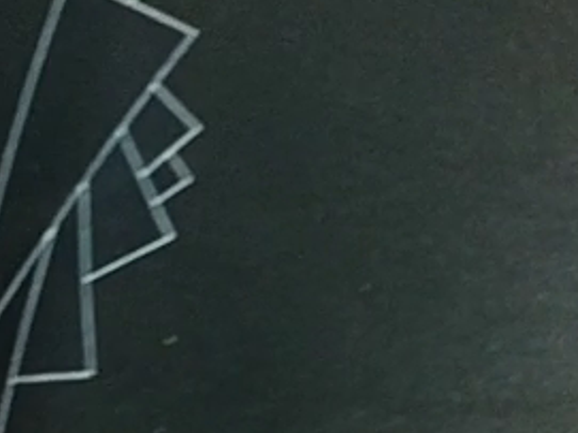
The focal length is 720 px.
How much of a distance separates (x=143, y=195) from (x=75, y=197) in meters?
0.014

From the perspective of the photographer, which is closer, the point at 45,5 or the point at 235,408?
the point at 235,408

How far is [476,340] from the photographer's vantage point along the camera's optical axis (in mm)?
120

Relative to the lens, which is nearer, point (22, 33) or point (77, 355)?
point (77, 355)

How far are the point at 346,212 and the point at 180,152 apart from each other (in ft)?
0.109

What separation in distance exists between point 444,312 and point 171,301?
0.158 ft

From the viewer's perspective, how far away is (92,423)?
0.400ft

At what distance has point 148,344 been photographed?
0.410 feet

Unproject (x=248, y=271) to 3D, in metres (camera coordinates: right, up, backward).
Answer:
(-0.007, -0.010, -0.127)

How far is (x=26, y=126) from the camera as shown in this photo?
13.9 cm

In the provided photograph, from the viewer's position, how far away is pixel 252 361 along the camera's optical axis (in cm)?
12.2

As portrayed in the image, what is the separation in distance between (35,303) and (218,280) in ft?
0.117

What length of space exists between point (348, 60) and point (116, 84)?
0.149 ft

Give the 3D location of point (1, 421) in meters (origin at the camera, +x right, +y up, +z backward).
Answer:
(-0.055, -0.037, -0.123)

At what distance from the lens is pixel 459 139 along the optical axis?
130mm

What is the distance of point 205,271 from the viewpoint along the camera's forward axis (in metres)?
0.127

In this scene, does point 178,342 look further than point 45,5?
No

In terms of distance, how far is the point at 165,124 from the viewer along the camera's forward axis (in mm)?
136

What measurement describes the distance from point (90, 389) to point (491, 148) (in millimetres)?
85

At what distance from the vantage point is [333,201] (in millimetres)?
129

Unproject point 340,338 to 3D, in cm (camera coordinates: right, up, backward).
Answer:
(0.9, -2.1, -12.2)
